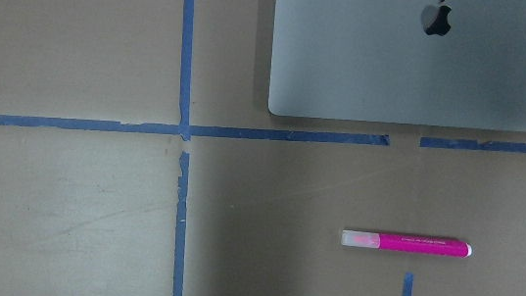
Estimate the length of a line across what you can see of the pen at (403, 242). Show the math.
Actual span: about 13.5 cm
Edge pixels: (341, 237), (471, 249)
Span in pixels = sqrt((471 - 341)^2 + (249 - 237)^2) = 131 px
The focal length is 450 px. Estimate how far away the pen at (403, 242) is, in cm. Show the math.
Distance = focal length * actual span / span in pixels = 450 * 13.5 / 131 = 46.4 cm
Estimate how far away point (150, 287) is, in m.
0.47
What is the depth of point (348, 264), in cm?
47.5
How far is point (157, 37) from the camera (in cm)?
43.9
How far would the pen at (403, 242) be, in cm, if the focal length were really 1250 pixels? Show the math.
Distance = focal length * actual span / span in pixels = 1250 * 13.5 / 131 = 128.8 cm
